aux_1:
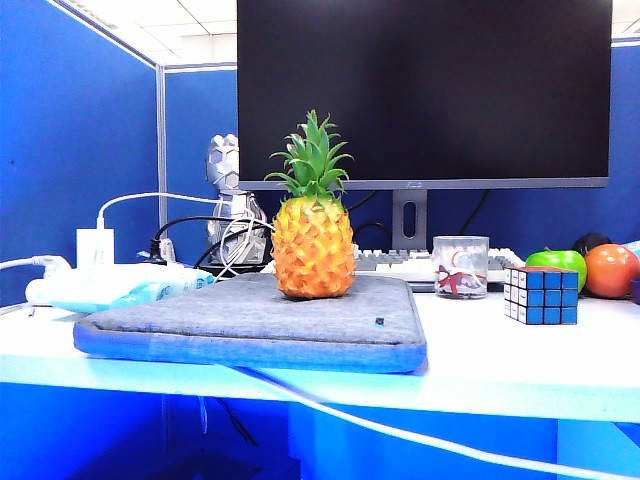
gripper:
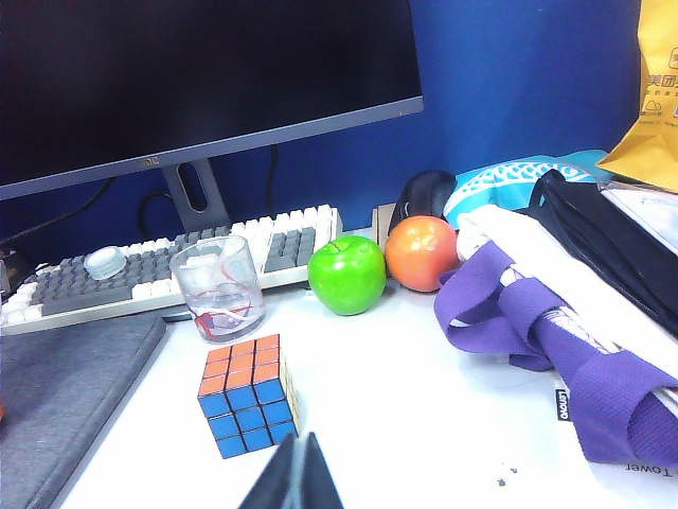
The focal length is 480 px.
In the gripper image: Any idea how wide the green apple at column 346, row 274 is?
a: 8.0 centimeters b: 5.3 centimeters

a: 8.0 centimeters

